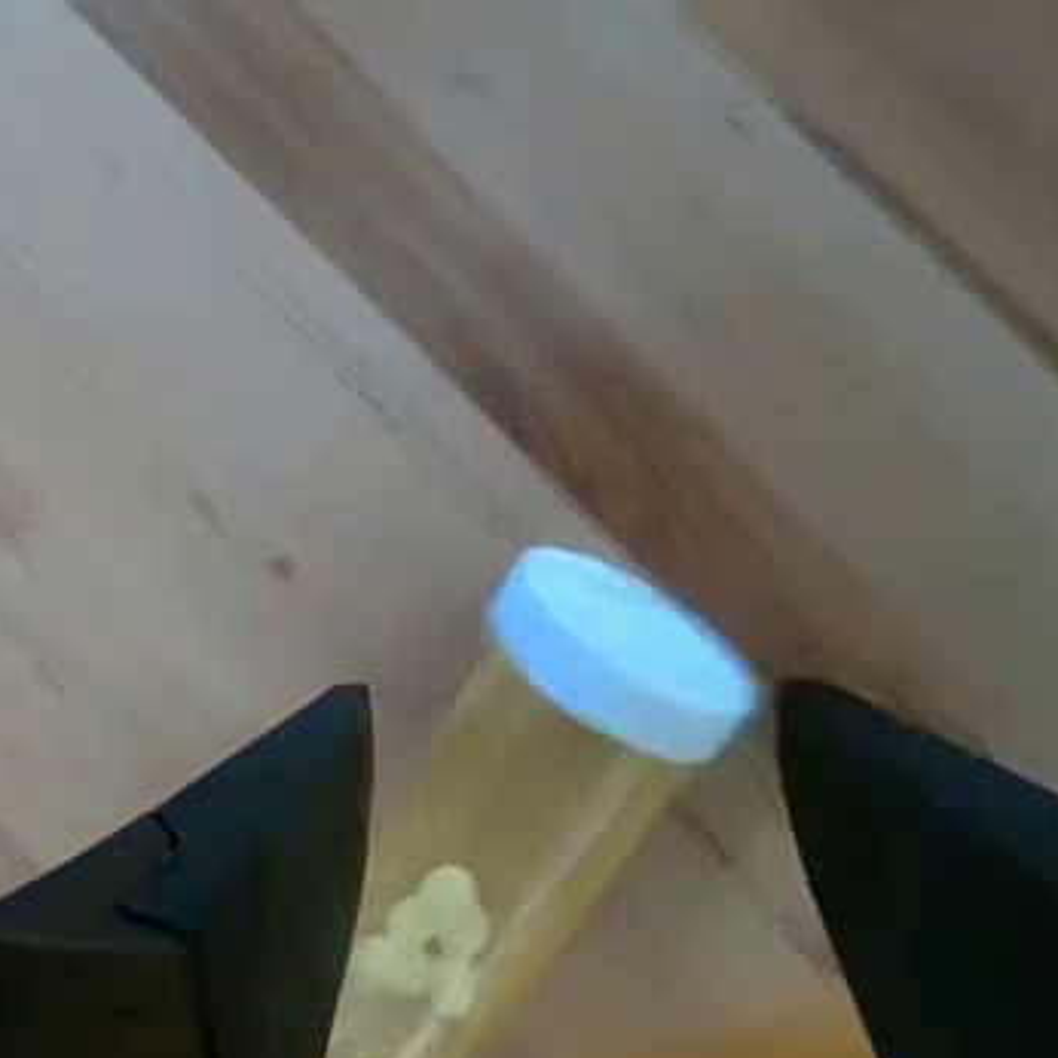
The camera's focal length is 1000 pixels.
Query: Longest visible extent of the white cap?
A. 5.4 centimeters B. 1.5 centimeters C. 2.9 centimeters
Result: C
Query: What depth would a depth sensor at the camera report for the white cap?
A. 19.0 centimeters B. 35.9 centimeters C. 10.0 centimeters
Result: C
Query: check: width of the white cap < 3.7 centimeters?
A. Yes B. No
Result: A
